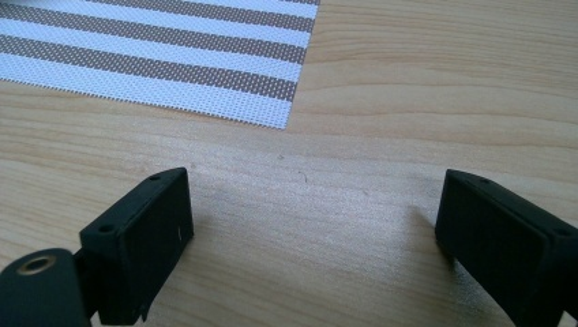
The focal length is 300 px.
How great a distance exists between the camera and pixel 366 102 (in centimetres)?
12.7

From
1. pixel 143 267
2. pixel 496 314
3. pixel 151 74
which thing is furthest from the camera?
pixel 151 74

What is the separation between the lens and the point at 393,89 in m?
0.131

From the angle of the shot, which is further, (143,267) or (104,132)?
(104,132)

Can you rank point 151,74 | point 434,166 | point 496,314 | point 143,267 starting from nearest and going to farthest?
point 143,267 → point 496,314 → point 434,166 → point 151,74

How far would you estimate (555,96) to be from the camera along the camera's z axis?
0.427 ft

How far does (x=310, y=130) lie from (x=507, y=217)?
7.4 cm

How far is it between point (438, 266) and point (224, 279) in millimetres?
69

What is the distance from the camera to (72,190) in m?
0.108

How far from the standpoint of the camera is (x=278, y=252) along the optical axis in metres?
0.098

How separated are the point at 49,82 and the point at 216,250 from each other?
110 mm

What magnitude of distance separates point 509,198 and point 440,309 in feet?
0.143

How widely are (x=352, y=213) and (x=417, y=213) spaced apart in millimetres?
23

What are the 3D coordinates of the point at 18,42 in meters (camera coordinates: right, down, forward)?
(-0.131, -0.059, 0.143)

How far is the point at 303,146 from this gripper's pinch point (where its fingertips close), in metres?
0.014

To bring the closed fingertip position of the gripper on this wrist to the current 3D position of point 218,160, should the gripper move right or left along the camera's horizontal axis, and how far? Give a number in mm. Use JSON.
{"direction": "left", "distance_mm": 36}

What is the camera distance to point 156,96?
0.420 feet

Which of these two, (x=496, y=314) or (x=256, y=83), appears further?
(x=256, y=83)

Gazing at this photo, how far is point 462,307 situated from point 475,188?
4.3cm

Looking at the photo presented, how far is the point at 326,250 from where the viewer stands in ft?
0.323

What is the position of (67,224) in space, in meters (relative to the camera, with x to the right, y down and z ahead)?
(-0.077, 0.021, 0.102)

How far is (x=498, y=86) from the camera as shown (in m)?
0.132

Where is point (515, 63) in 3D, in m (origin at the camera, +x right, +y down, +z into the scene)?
(0.108, -0.048, 0.139)

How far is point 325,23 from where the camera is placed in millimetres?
151

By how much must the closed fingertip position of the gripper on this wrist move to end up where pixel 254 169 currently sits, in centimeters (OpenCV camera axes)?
(-2.2, -0.4, 0.0)

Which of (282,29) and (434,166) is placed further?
(282,29)

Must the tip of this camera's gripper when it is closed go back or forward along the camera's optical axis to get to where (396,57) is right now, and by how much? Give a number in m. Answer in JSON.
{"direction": "forward", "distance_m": 0.028}
